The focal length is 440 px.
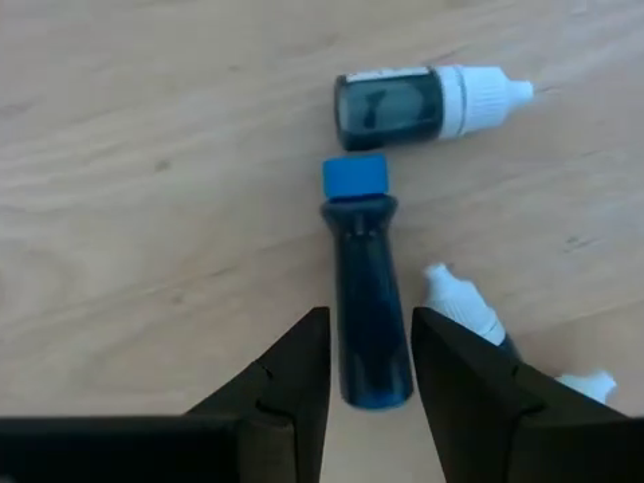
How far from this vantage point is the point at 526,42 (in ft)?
0.38

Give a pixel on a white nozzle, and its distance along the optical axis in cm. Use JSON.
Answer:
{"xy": [482, 98], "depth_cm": 10.6}

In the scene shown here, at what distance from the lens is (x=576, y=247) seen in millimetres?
126

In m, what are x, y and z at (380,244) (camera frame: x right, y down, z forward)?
(0.014, 0.001, 0.107)

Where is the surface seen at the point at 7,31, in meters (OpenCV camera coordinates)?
(-0.083, -0.055, 0.115)

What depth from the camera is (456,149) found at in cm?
12.1

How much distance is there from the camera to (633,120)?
0.12 metres

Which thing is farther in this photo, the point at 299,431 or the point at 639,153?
the point at 639,153

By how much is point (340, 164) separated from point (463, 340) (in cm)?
4.9

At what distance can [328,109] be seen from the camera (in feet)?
0.39

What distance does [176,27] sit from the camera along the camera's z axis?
0.12m

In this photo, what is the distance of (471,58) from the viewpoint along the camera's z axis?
117mm

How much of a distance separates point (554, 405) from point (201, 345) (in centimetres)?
10.0

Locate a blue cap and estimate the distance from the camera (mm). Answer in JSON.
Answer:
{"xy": [356, 177], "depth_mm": 105}

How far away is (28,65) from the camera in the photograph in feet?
0.38

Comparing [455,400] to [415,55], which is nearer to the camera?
[455,400]

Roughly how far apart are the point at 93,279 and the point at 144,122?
1.89 inches

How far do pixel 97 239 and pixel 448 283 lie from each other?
0.10 metres

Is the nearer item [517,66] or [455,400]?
[455,400]
